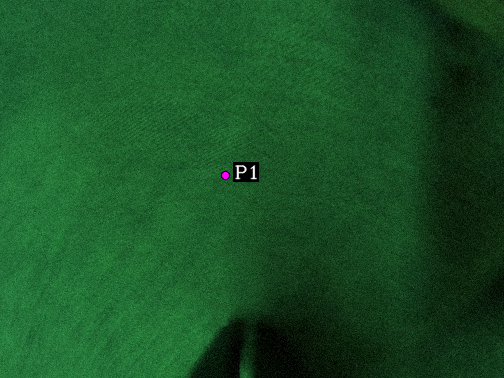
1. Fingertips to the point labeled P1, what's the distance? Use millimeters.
44 millimetres
